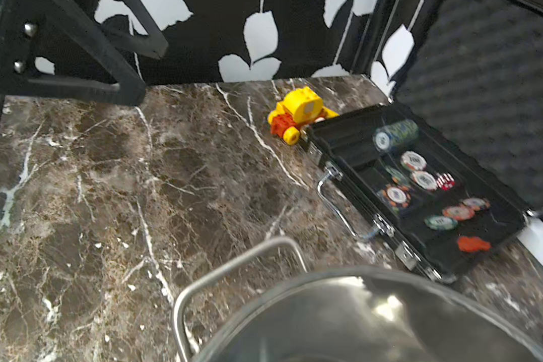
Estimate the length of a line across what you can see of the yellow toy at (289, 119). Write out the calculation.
True size ≈ 9.5 cm
Endpoints: (271, 132), (321, 98)
Size in the image = sqrt((321 - 271)^2 + (132 - 98)^2) = 60 px
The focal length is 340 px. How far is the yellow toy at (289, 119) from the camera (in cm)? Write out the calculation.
Distance from the camera = focal length * true size / size in the image = 340 * 9.5 / 60 = 53.8 cm
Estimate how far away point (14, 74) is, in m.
0.18
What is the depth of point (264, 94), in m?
0.66
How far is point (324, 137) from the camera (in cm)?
55.8
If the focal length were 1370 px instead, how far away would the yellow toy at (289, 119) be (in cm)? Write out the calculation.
Distance from the camera = focal length * true size / size in the image = 1370 * 9.5 / 60 = 216.9 cm
